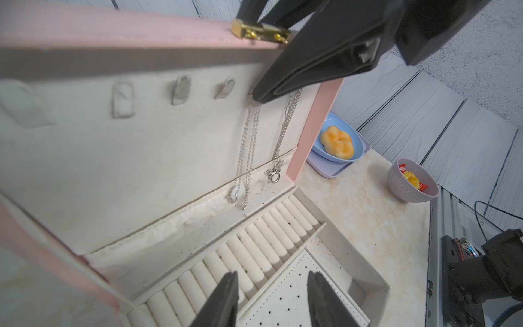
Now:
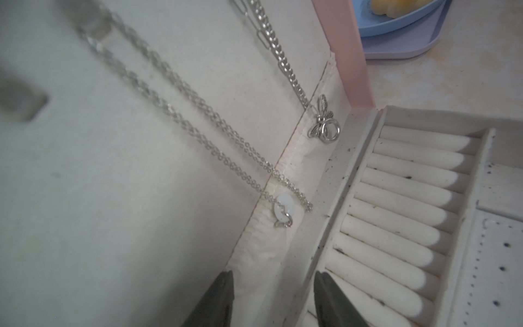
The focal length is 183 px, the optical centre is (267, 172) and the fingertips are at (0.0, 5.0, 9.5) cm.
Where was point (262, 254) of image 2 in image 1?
[210, 210]
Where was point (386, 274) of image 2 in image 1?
[255, 259]
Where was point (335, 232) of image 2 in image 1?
[241, 228]
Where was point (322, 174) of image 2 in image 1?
[253, 196]
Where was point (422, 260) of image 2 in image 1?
[273, 260]
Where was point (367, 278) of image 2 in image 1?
[245, 256]
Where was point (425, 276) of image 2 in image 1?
[271, 267]
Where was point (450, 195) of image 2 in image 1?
[299, 240]
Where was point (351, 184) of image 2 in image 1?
[263, 209]
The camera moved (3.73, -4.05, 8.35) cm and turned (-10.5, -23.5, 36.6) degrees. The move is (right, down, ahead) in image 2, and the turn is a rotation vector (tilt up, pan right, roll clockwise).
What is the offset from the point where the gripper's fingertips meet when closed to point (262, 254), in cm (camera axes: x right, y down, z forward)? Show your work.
In image 1: (210, 210)
Lens distortion: small
Without the rotation = (210, 210) rotated by (10.5, 23.5, -36.6) degrees = (305, 179)
Disparity in y = 179 − 254 = -75 px
Pixels from centre = 179 − 172 = 7 px
Depth = (focal length × move down − pixels from centre × move ahead) / disparity = (183 × (-4.05) − 7 × 8.35) / (-75) = (-741.15 − 58.45) / (-75) = -799.6 / (-75) = 10.7 cm
Right of the camera ≈ -0.3 cm
Down from the camera ≈ 4.4 cm
Offset = (right, down, depth) − fingertips = (-0.3, 4.4, 10.7) − (0.0, 5.0, 9.5) = (-0.3, -0.6, 1.2) cm
Between the fingers? maybe
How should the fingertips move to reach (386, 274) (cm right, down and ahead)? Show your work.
In image 1: (255, 259)
Lens distortion: small
Without the rotation = (255, 259) rotated by (10.5, 23.5, -36.6) degrees = (374, 195)
Disparity in y = 195 − 274 = -79 px
Pixels from centre = 195 − 172 = 23 px
Depth = (focal length × move down − pixels from centre × move ahead) / disparity = (183 × (-4.05) − 23 × 8.35) / (-79) = (-741.15 − 192.05) / (-79) = -933.2 / (-79) = 11.8 cm
Right of the camera ≈ 7.7 cm
Down from the camera ≈ 6.1 cm
Offset = (right, down, depth) − fingertips = (7.7, 6.1, 11.8) − (0.0, 5.0, 9.5) = (7.7, 1.1, 2.3) cm
Between the fingers? no
